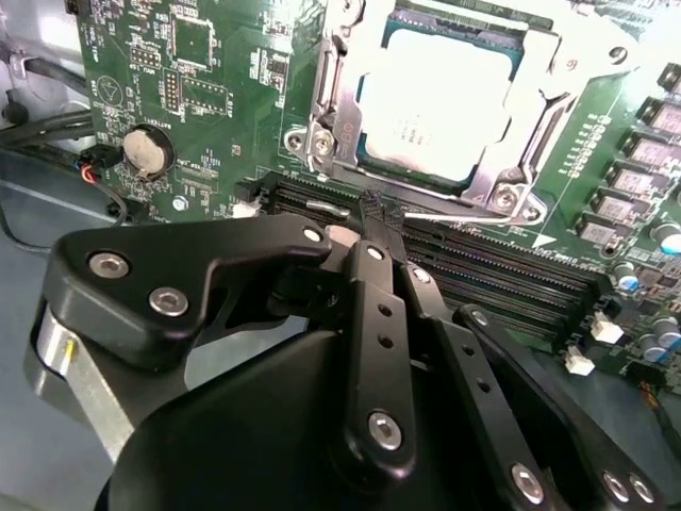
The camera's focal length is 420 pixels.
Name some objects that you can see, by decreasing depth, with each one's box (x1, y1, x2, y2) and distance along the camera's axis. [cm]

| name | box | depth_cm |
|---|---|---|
| black cable | [4, 144, 81, 179] | 22.6 |
| black cable | [11, 123, 95, 147] | 20.5 |
| black cable | [0, 110, 92, 146] | 20.1 |
| black cable | [0, 42, 87, 96] | 19.8 |
| black cable | [92, 181, 129, 228] | 19.4 |
| black cable | [0, 203, 51, 254] | 18.1 |
| green circuit board | [79, 0, 681, 335] | 16.1 |
| silver processor chip | [579, 222, 616, 245] | 14.7 |
| silver processor chip | [596, 197, 634, 221] | 14.0 |
| silver processor chip | [360, 29, 513, 181] | 13.8 |
| silver processor chip | [613, 169, 653, 195] | 13.5 |

